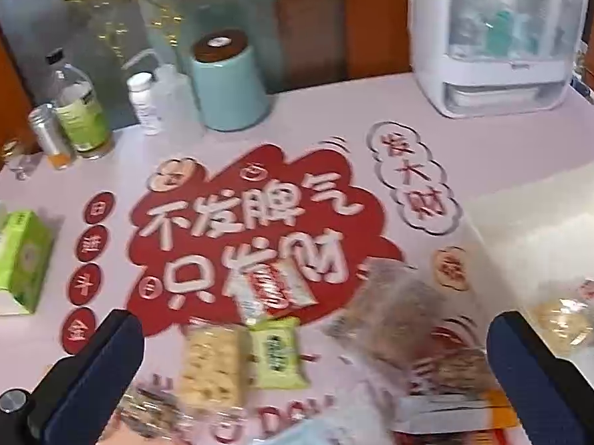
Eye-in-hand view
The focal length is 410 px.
Input: Could a parallel gripper set to 80 millimetres close around the teal canister? Answer yes or no.
Output: no
Input: Estimate the distance from the camera to the white bin. No need to be exact. Write numbers in words.
Output: four hundred forty-one millimetres
Input: When you look at this photo, can you tell me which of the two, the green tissue box or the teal canister, is positioned farther away from the camera that took it?
Output: the teal canister
Input: How far apart are the teal canister near (233, 99) and the white bin near (593, 220) in real space, point to point? No need to be exact. Write numbers in words.
Output: five hundred thirty-nine millimetres
